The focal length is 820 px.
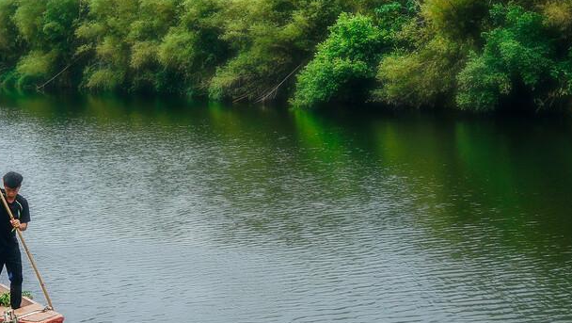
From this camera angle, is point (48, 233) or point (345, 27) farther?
point (345, 27)

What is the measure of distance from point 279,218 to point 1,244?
8635mm

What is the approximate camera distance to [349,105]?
4650cm

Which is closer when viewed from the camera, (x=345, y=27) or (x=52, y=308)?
(x=52, y=308)

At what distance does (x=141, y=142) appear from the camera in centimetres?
3232

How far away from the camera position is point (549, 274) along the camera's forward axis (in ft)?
48.3

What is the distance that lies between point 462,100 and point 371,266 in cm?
2383

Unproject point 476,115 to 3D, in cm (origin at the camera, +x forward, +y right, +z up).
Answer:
(3938, 890, 216)

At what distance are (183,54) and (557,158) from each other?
1326 inches

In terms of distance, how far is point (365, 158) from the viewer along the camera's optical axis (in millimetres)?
27302

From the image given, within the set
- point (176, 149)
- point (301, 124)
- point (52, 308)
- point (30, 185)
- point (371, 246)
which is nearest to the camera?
point (52, 308)

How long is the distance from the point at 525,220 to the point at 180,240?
7594 millimetres

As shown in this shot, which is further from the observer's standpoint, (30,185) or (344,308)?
(30,185)

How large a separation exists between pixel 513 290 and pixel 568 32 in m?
24.4

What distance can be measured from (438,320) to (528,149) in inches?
685

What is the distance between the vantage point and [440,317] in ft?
41.5

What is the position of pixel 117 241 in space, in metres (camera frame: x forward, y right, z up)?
(17.01, -3.54, -1.68)

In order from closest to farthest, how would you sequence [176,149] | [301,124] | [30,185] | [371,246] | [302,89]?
[371,246], [30,185], [176,149], [301,124], [302,89]

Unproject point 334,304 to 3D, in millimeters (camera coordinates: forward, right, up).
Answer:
(13186, 764, -2278)

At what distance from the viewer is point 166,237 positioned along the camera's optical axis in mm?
17306

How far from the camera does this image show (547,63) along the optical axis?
35.8 m

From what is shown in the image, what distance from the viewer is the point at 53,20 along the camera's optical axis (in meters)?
70.8

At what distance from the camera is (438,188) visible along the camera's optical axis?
2213cm
